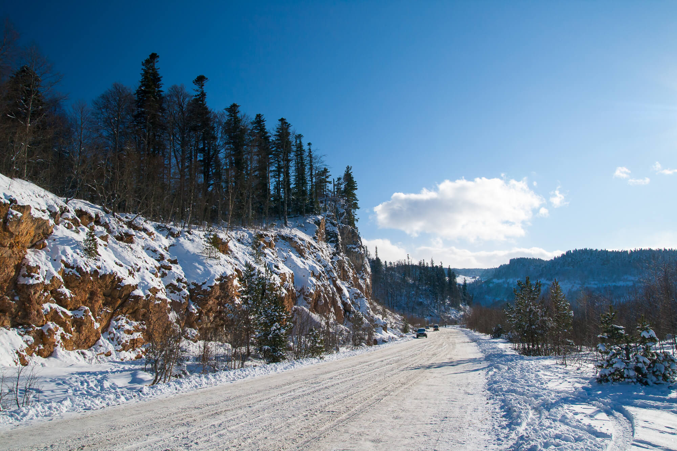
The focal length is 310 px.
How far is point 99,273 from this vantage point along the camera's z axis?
1527cm

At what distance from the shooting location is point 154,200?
25797mm

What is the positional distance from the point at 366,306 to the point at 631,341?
3627cm

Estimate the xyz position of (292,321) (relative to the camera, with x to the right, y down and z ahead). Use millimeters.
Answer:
(-3067, 6451, 20906)

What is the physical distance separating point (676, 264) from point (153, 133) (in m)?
45.4

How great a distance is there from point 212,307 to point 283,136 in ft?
106

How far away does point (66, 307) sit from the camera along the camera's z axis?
13484mm

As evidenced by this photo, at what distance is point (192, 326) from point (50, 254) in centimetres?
830

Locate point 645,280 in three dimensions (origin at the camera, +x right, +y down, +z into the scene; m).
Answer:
(22.01, 3.99, 22.45)

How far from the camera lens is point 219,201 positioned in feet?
112

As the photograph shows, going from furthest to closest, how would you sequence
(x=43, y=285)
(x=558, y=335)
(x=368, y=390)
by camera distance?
(x=558, y=335)
(x=43, y=285)
(x=368, y=390)

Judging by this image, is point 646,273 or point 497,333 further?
point 497,333

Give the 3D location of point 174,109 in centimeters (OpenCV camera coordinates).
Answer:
(-1599, -1130, 3042)

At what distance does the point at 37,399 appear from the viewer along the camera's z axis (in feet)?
26.3

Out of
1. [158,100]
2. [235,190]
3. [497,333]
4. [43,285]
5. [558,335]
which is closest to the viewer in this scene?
[43,285]

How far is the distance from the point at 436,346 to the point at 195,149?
1232 inches

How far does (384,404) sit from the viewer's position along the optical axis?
26.5 ft

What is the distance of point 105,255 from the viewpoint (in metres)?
16.5

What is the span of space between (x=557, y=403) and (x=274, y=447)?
23.8 feet

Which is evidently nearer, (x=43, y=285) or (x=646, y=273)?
(x=43, y=285)

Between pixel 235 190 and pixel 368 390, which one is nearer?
pixel 368 390

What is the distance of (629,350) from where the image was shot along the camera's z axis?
9.79 m

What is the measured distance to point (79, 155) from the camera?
2056 centimetres
